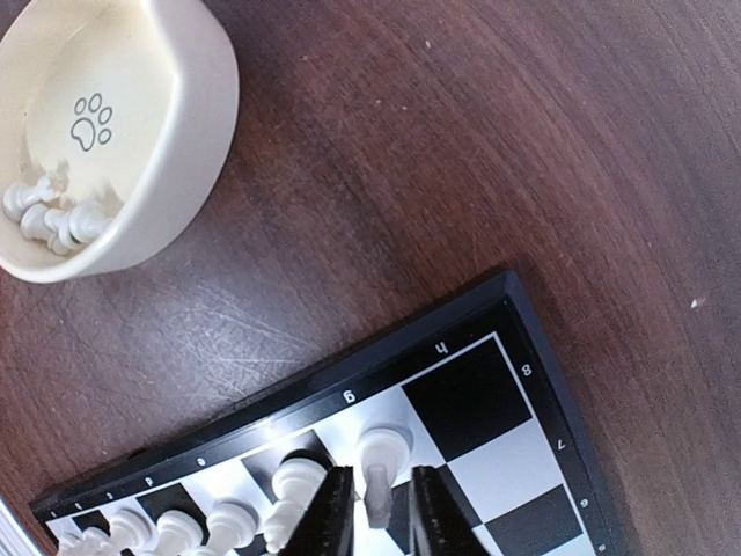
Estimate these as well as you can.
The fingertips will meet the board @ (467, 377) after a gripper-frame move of 0.03 metres to the right, 0.01 metres up and 0.03 metres forward.
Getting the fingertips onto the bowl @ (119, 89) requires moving 0.10 metres to the left, 0.11 metres up and 0.08 metres forward.
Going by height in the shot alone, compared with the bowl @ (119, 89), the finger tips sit lower.
